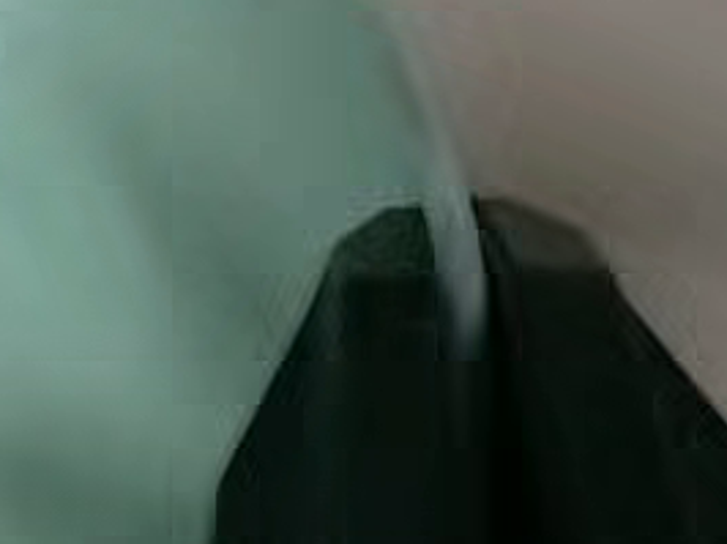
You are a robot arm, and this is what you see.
Guess how far the surface at [383, 345] is from the lens. [centimetres] No need to be exact. Return JSON. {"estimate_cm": 7}
Of the surface at [602, 364] and the surface at [129, 127], which is a longer way from the camera? Return JSON. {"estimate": "surface at [129, 127]"}
From where this photo was taken, how far away is the surface at [608, 362]? [centimetres] No need to be exact. Return JSON. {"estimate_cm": 7}
What's the z-distance of the surface at [66, 471] from the camera? [centimetres] No need to be exact. Return JSON. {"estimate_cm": 12}
